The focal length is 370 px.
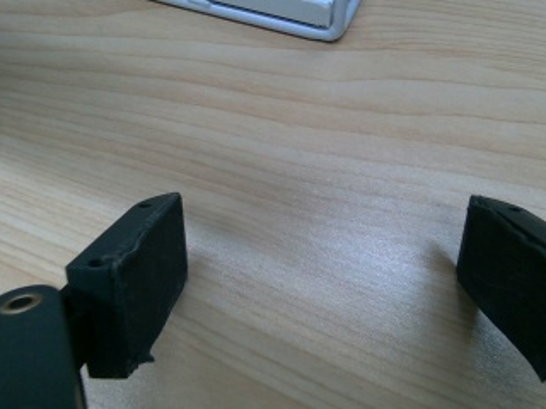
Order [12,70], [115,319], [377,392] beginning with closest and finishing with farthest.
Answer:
1. [115,319]
2. [377,392]
3. [12,70]

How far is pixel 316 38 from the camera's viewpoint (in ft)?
0.469

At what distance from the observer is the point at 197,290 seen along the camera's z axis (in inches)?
4.05

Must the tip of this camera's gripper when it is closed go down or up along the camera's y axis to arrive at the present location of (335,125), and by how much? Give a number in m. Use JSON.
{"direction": "up", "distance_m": 0.034}

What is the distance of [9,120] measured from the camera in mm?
134

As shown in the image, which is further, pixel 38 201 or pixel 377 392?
pixel 38 201

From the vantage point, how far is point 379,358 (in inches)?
3.64

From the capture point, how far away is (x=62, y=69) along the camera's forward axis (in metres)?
0.144

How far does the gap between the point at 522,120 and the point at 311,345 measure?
10.6 centimetres

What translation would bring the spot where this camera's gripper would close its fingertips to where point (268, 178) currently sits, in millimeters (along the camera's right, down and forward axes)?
(-16, -15, 7)

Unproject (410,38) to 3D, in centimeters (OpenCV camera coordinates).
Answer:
(5.5, -6.6, 14.5)

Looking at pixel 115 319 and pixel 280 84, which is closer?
pixel 115 319

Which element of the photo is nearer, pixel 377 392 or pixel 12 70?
pixel 377 392

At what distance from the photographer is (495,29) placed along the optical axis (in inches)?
5.73

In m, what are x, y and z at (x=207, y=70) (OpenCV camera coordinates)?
(-0.025, -0.051, 0.141)

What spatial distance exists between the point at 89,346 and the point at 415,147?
106mm

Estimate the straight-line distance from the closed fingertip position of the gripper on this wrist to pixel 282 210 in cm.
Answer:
1.2

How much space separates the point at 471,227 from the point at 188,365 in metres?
0.076

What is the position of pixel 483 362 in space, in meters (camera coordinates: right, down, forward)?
(0.053, 0.040, 0.091)

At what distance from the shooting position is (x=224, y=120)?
0.130 m

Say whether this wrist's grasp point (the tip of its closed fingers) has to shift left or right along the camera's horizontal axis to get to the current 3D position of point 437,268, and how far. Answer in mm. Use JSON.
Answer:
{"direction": "right", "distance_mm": 32}

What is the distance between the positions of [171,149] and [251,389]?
0.255ft

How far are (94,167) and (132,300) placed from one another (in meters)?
0.071

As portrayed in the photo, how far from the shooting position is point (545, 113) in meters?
0.125

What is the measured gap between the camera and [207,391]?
9.1 centimetres

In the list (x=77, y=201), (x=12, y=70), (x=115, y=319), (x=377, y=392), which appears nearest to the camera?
(x=115, y=319)

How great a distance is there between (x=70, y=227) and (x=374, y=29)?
0.435 feet
